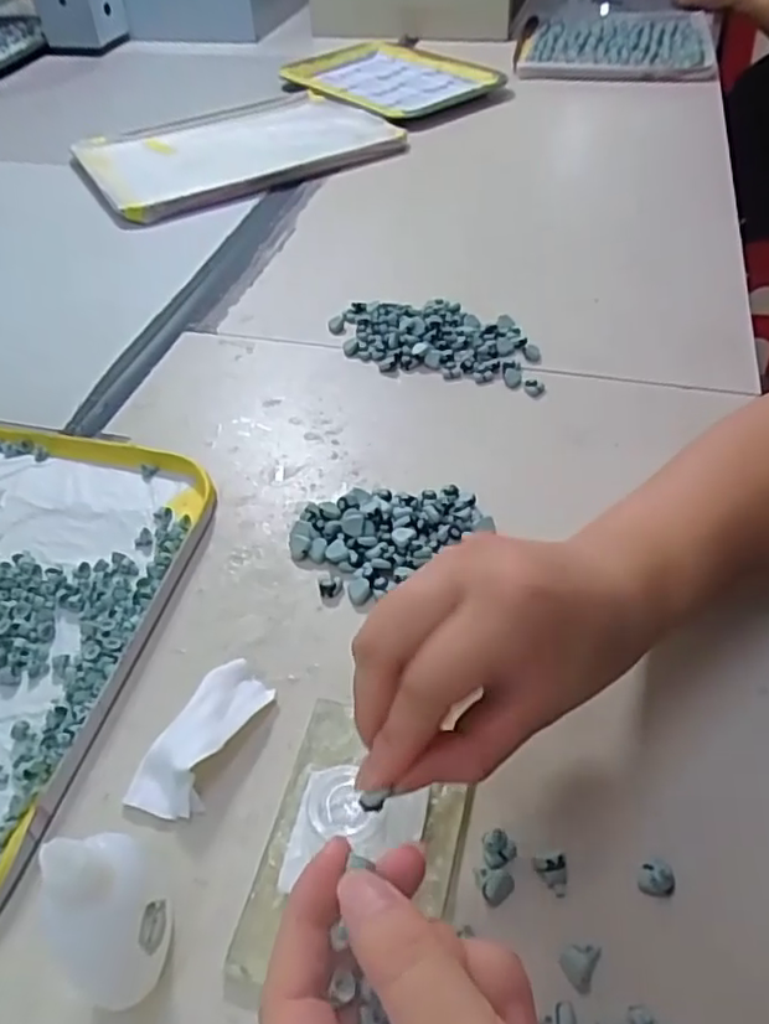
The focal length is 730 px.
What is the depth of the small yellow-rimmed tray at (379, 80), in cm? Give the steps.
Opposite edges: (281, 70), (506, 82)
True size ≈ 27.9 cm
Size in pixels = √((506 - 281)² + (82 - 70)²) = 225 px
Depth = focal length × true size / size in pixels = 730 × 27.9 / 225 = 90.5 cm
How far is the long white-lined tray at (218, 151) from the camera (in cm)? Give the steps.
Opposite edges: (93, 187), (385, 119)
True size ≈ 31.6 cm
Size in pixels = √((385 - 93)² + (187 - 119)²) = 300 px
Depth = focal length × true size / size in pixels = 730 × 31.6 / 300 = 76.9 cm
